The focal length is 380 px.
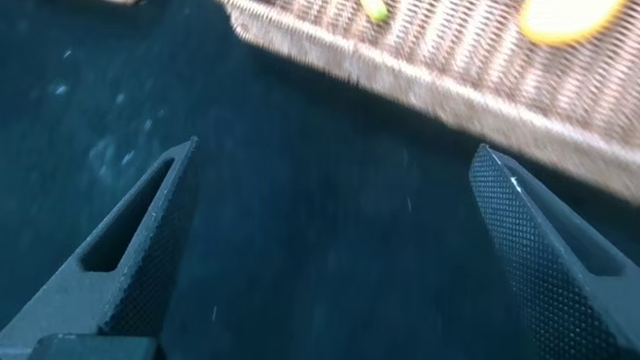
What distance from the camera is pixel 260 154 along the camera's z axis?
31.9 centimetres

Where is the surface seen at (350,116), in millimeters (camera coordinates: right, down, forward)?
(25, -53, 314)

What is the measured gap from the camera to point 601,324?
7.3 centimetres

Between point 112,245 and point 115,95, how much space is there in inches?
12.08

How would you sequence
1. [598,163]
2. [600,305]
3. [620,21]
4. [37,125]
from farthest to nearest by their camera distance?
[37,125], [620,21], [598,163], [600,305]

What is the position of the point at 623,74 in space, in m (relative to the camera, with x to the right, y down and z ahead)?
(0.232, -0.081, 0.290)

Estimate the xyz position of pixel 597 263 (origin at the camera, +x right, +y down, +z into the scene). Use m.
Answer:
(0.064, 0.019, 0.087)

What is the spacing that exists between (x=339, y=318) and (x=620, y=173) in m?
0.21

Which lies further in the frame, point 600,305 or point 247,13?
point 247,13

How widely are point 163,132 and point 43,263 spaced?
0.527ft

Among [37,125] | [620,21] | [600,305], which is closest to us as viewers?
[600,305]

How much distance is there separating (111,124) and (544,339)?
1.182ft

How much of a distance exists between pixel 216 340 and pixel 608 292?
289 mm

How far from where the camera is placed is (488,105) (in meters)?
0.24

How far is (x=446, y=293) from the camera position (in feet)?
0.94

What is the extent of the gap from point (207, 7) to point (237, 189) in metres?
0.17

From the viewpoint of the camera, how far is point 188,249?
0.32 m

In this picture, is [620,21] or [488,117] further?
[620,21]

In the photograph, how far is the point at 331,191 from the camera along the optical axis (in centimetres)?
30.8

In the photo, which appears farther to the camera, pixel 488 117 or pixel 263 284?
pixel 263 284

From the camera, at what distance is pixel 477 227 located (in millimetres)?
291

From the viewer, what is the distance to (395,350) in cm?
28.8

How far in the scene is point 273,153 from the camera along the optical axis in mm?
318
